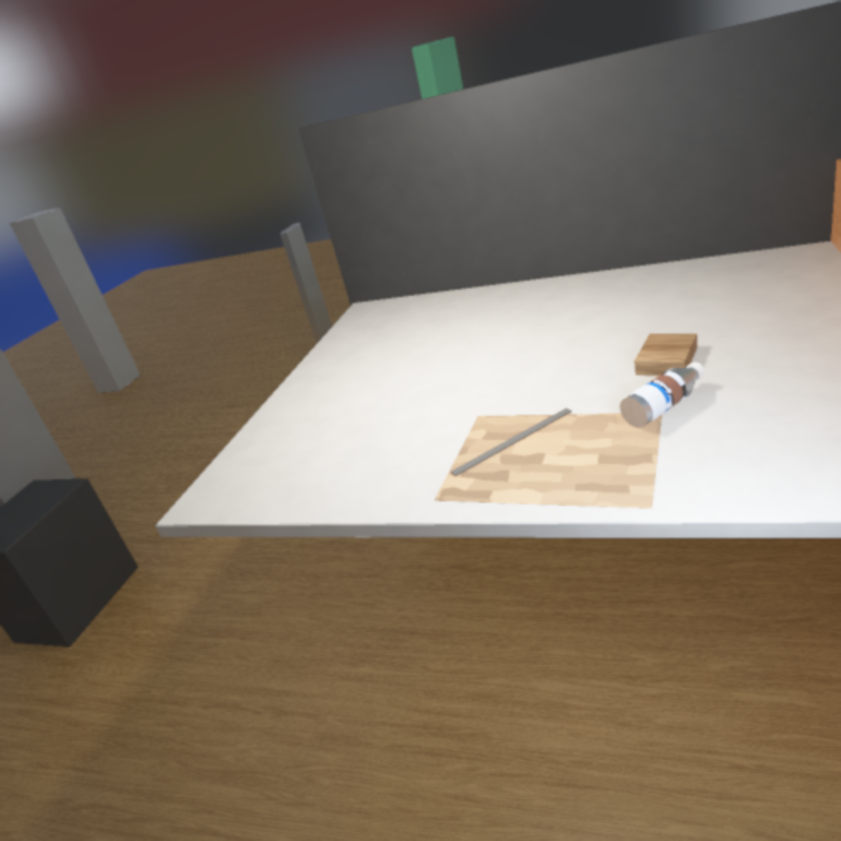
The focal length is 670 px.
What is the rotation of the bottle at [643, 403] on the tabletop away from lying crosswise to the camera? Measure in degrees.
35 degrees
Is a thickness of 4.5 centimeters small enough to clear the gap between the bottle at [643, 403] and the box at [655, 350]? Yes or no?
no
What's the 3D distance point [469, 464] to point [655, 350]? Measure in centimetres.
44.3 centimeters
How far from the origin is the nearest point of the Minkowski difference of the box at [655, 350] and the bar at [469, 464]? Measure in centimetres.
16.3 centimeters
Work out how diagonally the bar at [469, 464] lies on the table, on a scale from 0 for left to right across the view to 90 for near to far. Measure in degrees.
31 degrees
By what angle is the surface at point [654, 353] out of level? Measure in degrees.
1 degree
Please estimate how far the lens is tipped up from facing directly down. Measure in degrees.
61 degrees
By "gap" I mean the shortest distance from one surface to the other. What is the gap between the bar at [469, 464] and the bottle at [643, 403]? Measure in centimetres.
10.0 centimeters
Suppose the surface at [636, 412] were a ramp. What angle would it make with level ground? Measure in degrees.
89 degrees
